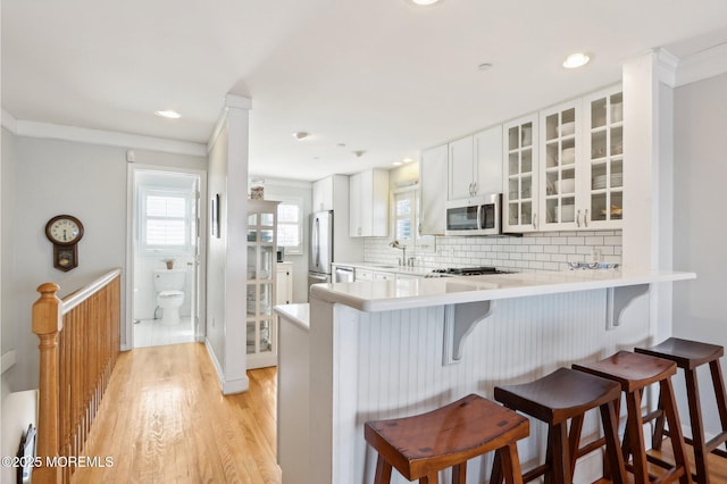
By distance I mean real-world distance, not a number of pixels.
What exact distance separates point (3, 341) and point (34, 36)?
2.90 metres

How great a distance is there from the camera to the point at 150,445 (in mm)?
2201

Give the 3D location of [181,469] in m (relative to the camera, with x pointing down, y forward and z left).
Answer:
(1.19, 1.97, 0.95)

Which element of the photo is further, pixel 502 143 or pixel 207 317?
pixel 207 317

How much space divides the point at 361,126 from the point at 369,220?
7.21 ft

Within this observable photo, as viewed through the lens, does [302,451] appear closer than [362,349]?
No

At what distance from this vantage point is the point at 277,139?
4.09 meters

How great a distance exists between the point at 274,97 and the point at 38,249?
2941 millimetres

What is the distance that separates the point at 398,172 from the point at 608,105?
10.3 ft

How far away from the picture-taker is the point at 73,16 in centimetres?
192

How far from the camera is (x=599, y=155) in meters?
2.67

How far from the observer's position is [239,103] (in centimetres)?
294

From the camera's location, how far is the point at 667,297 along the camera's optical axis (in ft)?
7.49

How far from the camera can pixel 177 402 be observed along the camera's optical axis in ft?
9.22

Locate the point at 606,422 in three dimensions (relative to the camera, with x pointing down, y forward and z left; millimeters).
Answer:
(673, 1408, -907)

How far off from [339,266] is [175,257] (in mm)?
2792

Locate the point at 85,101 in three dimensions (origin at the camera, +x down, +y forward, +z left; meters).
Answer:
(-1.16, 3.12, 2.30)

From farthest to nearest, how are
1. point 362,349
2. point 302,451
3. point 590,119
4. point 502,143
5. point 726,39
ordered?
point 502,143 > point 590,119 > point 726,39 > point 302,451 > point 362,349

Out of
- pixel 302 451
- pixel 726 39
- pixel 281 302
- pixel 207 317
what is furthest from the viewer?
pixel 281 302

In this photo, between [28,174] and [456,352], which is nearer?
[456,352]

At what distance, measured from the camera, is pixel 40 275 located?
3.76m

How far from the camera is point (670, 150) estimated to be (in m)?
2.29

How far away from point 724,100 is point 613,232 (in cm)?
104
